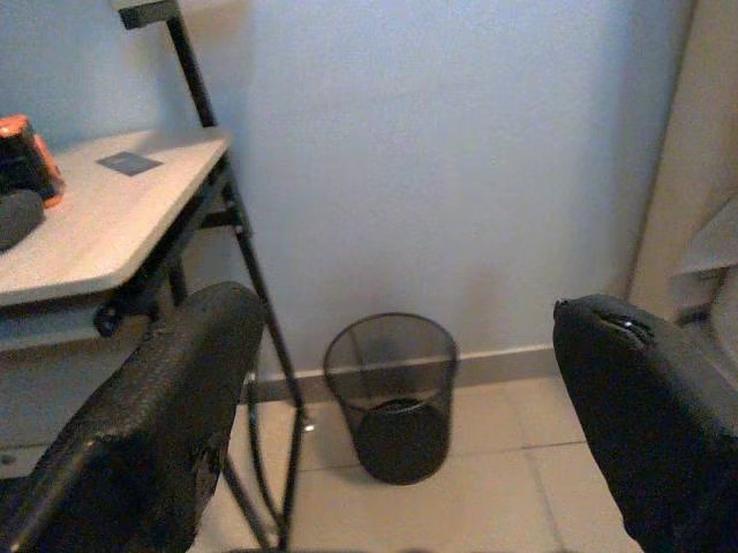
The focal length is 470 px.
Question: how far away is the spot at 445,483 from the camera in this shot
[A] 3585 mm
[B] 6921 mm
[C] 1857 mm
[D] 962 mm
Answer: [D] 962 mm

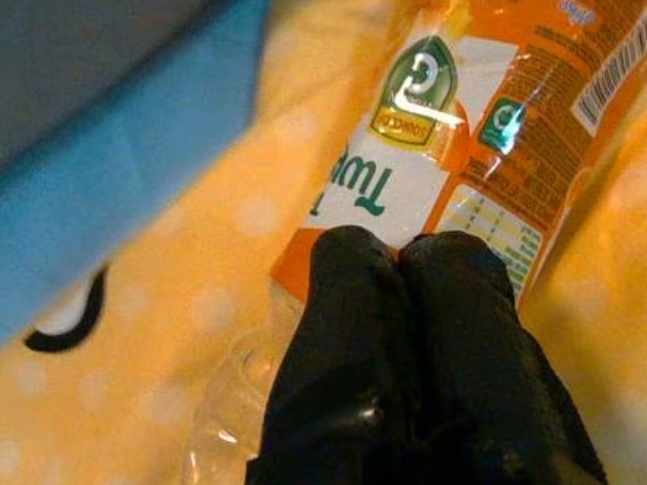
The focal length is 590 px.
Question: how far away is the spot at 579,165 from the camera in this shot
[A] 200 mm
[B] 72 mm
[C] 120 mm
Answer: [C] 120 mm

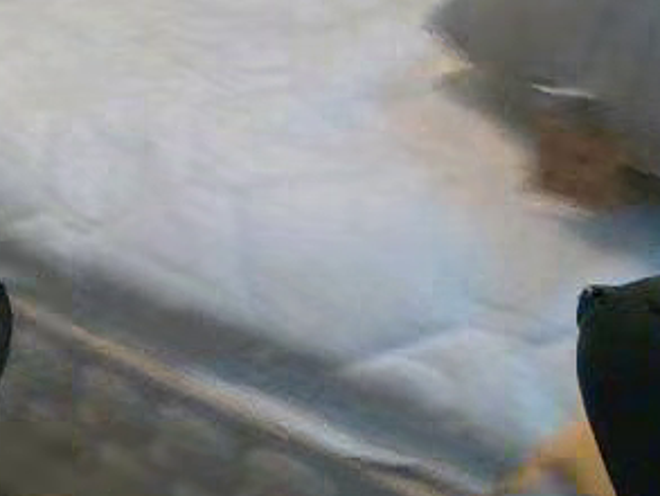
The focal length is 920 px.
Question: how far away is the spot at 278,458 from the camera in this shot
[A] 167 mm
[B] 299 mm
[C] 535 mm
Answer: [C] 535 mm

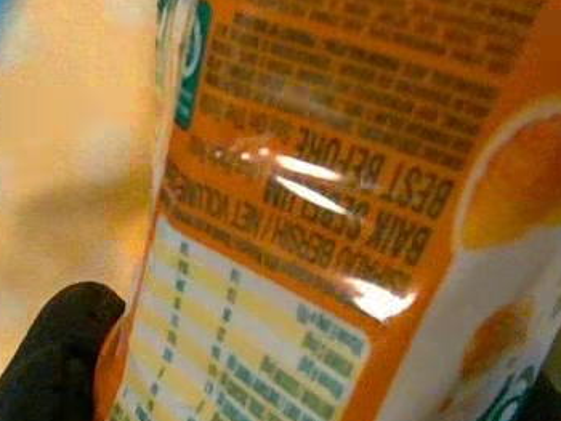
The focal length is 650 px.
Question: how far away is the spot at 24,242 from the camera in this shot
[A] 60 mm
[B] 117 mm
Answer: [B] 117 mm

